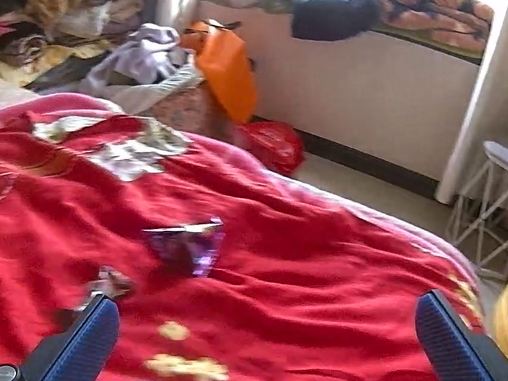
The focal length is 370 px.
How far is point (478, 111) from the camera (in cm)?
108.4
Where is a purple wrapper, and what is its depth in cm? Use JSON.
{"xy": [188, 249], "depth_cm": 30.7}
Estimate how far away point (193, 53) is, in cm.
146.3
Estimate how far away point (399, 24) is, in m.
1.288
